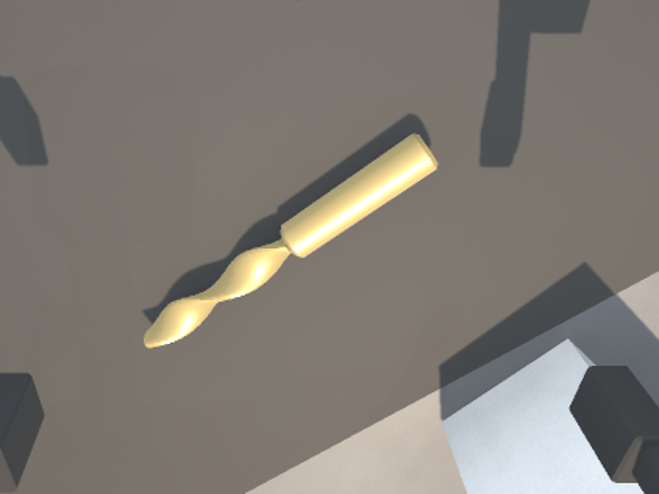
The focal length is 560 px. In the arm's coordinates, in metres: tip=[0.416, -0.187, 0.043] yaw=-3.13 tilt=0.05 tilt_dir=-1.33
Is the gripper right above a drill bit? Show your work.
Drill bit: pixel (302, 235)
Going straight down, the gripper lands at: (294, 245)
Gap right in the image: about 0.001 m
Gap up in the image: about 0.009 m
Image right, in the arm's axes = (cos(yaw), sin(yaw)) = (cos(-3.13), sin(-3.13)) = (-1.000, -0.012)
Image up, in the arm's axes = (-sin(yaw), cos(yaw)) = (0.012, -1.000)
Move = gap right * image right + gap up * image up = 0.001 * (-1.000, -0.012) + 0.009 * (0.012, -1.000) = (-0.001, -0.009) m
New position = tip + move = (0.416, -0.187) + (-0.001, -0.009) = (0.415, -0.196) m
Distance to move = sqrt((-0.001)^2 + (-0.009)^2) = 0.009 m
Lined up (within 0.02 m)? 0.009 < 0.02, so yes
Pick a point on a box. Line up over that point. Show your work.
Box: pixel (548, 479)
Going straight down, the gripper lands at: (294, 245)
Gap right in the image: about 0.066 m
Gap up in the image: about -0.050 m
Image right, in the arm's axes = (cos(yaw), sin(yaw)) = (cos(-3.13), sin(-3.13)) = (-1.000, -0.012)
Image up, in the arm's axes = (-sin(yaw), cos(yaw)) = (0.012, -1.000)
Move = gap right * image right + gap up * image up = 0.066 * (-1.000, -0.012) + (-0.050) * (0.012, -1.000) = (-0.067, 0.049) m
New position = tip + move = (0.416, -0.187) + (-0.067, 0.049) = (0.349, -0.138) m
Distance to move = sqrt((-0.067)^2 + 0.049^2) = 0.083 m
Lined up before moving (within 0.02 m)? 0.083 >= 0.02, so no
